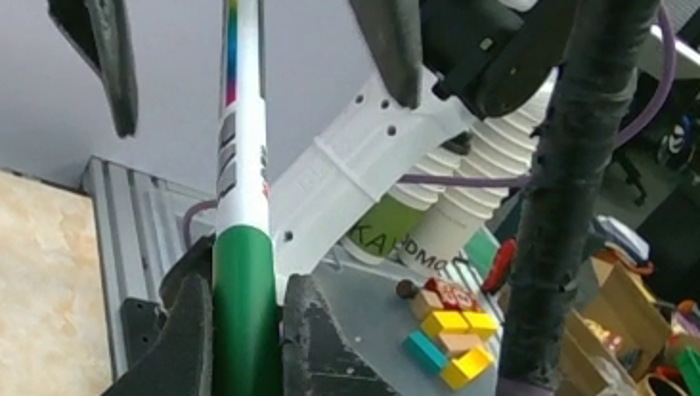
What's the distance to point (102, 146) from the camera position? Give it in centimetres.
87.3 cm from the camera.

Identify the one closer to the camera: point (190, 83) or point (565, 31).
Pretty sure it's point (565, 31).

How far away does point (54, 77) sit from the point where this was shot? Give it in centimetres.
The camera is 80.0 cm from point (54, 77).

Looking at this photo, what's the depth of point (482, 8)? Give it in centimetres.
Roughly 54.7 cm.

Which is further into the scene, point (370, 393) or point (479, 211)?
Point (479, 211), it's more distant.

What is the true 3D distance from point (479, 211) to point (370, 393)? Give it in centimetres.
Roughly 98.0 cm.

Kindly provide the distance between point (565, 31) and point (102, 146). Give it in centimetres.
Around 52.7 cm, point to point.

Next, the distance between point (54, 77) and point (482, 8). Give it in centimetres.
The distance is about 45.8 cm.

